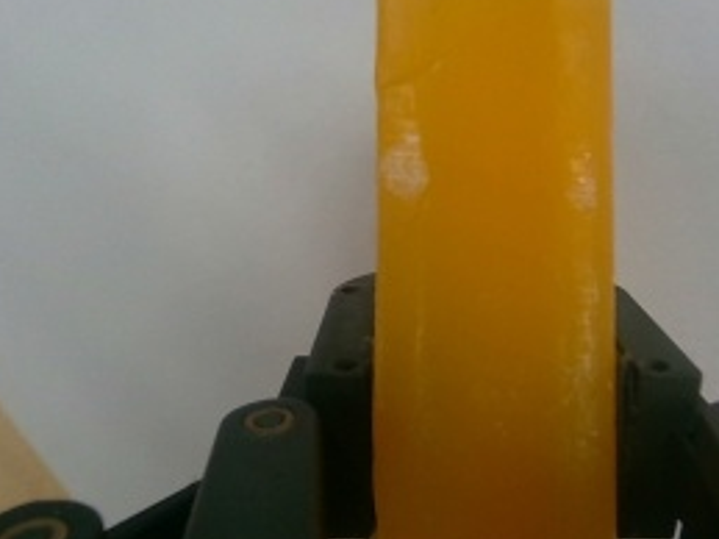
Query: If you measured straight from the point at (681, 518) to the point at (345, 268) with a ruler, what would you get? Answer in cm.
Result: 9.9 centimetres.
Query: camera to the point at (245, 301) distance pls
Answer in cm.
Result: 15.6 centimetres.
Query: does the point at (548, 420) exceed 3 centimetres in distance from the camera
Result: Yes.
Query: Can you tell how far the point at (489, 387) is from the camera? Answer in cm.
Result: 7.0 centimetres.
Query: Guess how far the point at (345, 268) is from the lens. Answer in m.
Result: 0.154 metres.
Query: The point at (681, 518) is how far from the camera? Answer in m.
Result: 0.070 metres.
